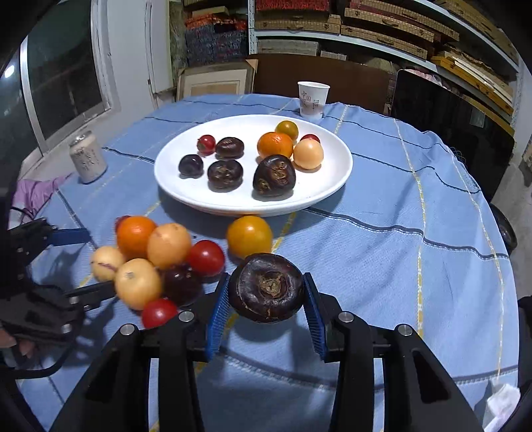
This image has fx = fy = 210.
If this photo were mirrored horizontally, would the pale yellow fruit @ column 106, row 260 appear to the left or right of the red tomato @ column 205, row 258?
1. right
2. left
1.
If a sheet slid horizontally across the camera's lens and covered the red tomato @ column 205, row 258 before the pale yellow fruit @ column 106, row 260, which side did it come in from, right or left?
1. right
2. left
1.
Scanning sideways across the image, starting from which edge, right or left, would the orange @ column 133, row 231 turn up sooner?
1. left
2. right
1.
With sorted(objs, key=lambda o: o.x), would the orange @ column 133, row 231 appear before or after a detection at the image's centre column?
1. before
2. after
1.
